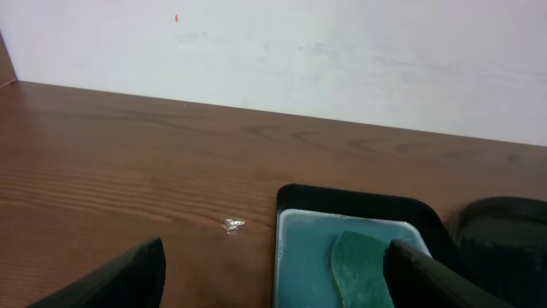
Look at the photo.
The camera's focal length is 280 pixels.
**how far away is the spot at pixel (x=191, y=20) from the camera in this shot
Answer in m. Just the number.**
0.515

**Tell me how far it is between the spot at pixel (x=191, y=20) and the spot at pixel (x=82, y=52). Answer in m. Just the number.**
0.234

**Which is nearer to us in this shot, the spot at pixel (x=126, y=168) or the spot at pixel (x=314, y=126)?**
spot at pixel (x=126, y=168)

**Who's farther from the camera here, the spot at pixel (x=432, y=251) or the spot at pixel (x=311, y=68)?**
spot at pixel (x=311, y=68)

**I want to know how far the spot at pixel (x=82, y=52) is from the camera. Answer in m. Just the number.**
0.547

